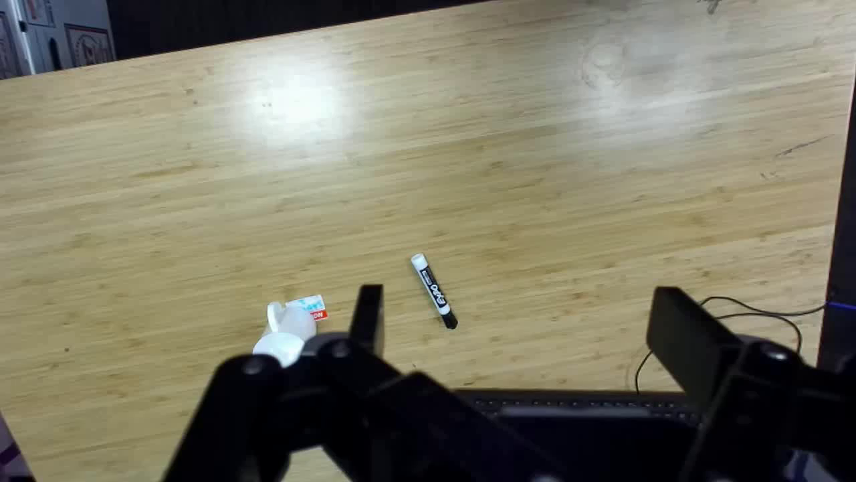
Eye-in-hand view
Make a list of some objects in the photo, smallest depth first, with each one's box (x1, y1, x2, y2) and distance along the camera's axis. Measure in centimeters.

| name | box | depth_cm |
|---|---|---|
| white plastic bottle | [253, 302, 317, 368] | 61.6 |
| black dry-erase marker | [411, 253, 458, 329] | 64.7 |
| black keyboard | [455, 389, 700, 425] | 75.3 |

